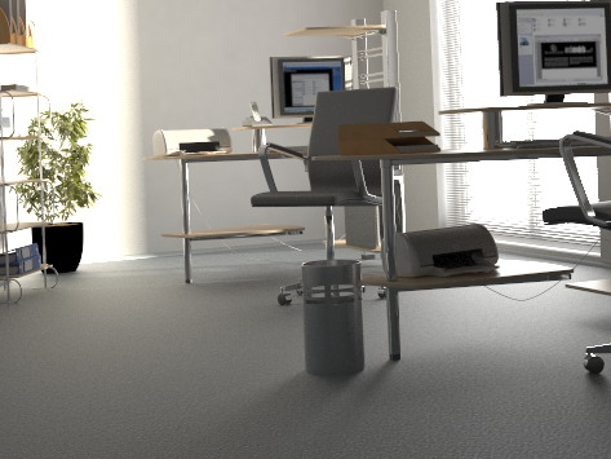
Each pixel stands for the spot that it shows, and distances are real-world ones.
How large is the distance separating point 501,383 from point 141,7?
5390mm

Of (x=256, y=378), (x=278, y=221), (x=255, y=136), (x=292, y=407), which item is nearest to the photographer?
(x=292, y=407)

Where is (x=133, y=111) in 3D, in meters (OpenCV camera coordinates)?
(-1.23, -0.85, 8.30)

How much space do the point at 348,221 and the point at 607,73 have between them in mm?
2825

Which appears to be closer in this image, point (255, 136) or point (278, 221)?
point (255, 136)

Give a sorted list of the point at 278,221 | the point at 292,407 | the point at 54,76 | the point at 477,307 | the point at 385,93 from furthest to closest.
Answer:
the point at 278,221 > the point at 54,76 > the point at 385,93 > the point at 477,307 > the point at 292,407

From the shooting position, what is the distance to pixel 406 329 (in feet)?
15.6

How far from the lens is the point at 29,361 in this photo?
4.52 meters

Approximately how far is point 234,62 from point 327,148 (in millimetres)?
2821

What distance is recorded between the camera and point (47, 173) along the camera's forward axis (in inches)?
297

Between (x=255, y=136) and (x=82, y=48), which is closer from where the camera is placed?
(x=255, y=136)

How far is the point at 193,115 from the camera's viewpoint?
845 cm

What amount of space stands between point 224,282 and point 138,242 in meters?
1.86

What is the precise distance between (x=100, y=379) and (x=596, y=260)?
3403 millimetres

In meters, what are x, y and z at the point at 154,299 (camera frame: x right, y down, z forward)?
(-0.78, 0.36, 6.10)

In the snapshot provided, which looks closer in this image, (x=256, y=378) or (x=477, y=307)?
(x=256, y=378)

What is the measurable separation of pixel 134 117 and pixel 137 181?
18.2 inches

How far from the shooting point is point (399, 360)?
4.11 metres

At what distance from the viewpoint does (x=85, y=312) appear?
576 centimetres

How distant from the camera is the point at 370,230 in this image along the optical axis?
22.3 ft

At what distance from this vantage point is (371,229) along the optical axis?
266 inches

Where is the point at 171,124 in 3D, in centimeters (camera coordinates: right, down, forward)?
(-97, -76, 840)

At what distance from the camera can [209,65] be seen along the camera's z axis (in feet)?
27.8
